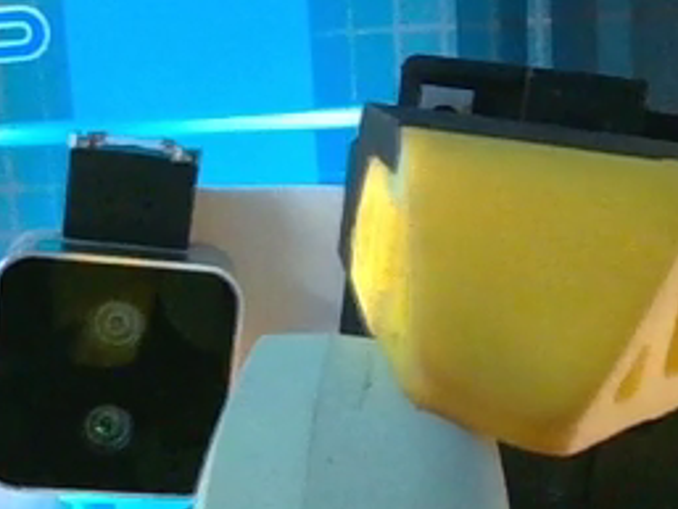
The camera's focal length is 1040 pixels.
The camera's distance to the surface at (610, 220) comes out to 88 mm.
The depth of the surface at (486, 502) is 86 mm.
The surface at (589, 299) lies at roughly 88 mm from the camera.
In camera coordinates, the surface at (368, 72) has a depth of 783 mm.
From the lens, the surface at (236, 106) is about 798 mm away.
